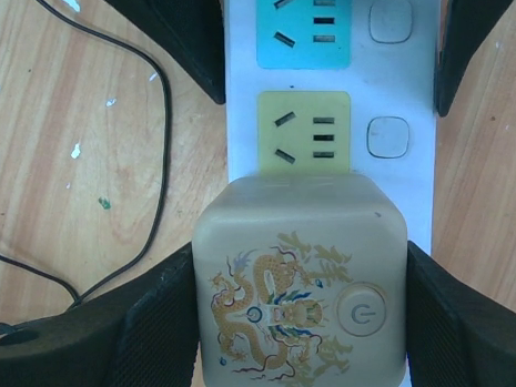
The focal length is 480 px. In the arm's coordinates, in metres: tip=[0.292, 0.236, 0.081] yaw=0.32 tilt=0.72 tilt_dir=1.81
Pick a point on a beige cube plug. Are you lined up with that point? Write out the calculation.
Beige cube plug: pixel (299, 235)
Spot straight below the gripper: (304, 251)
Offset right in the picture: about -0.002 m
Offset up in the picture: about 0.012 m
Picture right, in the arm's axes = (cos(yaw), sin(yaw)) = (cos(0.32), sin(0.32)) = (0.949, 0.315)
Picture up, in the arm's axes = (-sin(yaw), cos(yaw)) = (-0.315, 0.949)
Move = offset right * picture right + offset up * picture up = -0.002 * (0.949, 0.315) + 0.012 * (-0.315, 0.949) = (-0.006, 0.011) m
Target = tip + move = (0.292, 0.236) + (-0.006, 0.011) = (0.286, 0.247) m
Distance to move = sqrt((-0.006)^2 + 0.011^2) = 0.013 m
Lined up (within 0.02 m)? 0.013 < 0.02, so yes
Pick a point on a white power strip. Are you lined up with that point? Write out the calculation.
White power strip: pixel (367, 58)
Spot straight below the gripper: (304, 251)
Offset right in the picture: about 0.024 m
Offset up in the picture: about 0.063 m
Picture right, in the arm's axes = (cos(yaw), sin(yaw)) = (cos(0.32), sin(0.32)) = (0.949, 0.315)
Picture up, in the arm's axes = (-sin(yaw), cos(yaw)) = (-0.315, 0.949)
Move = offset right * picture right + offset up * picture up = 0.024 * (0.949, 0.315) + 0.063 * (-0.315, 0.949) = (0.003, 0.067) m
Target = tip + move = (0.292, 0.236) + (0.003, 0.067) = (0.295, 0.303) m
Distance to move = sqrt(0.003^2 + 0.067^2) = 0.067 m
Lined up (within 0.02 m)? 0.067 >= 0.02, so no
